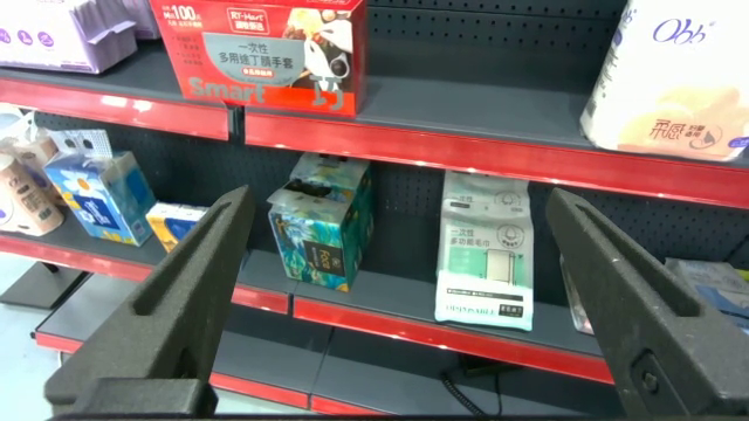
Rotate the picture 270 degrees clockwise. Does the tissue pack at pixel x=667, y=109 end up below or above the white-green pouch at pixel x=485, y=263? above
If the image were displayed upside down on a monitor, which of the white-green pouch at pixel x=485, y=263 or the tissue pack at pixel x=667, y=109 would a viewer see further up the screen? the white-green pouch
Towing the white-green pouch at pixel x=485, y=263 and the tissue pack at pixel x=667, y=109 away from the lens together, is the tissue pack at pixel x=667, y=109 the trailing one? yes
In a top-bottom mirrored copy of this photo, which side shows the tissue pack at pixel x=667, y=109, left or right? right
